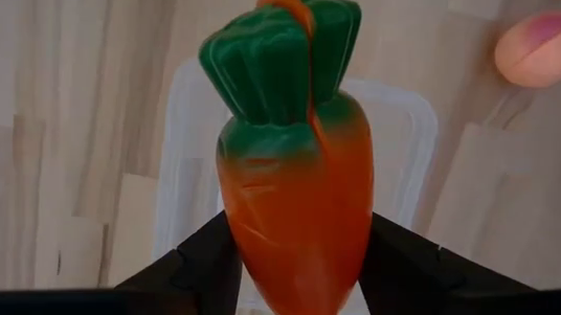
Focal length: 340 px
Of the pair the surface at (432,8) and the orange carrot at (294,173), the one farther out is the surface at (432,8).
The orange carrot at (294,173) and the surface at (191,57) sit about 227mm from each other.
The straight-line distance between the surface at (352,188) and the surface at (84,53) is 272mm.
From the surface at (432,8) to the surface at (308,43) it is 250mm.
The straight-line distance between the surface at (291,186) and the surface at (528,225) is 332mm.
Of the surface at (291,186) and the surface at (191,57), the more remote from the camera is the surface at (191,57).
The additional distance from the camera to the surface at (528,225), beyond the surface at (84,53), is 48mm.
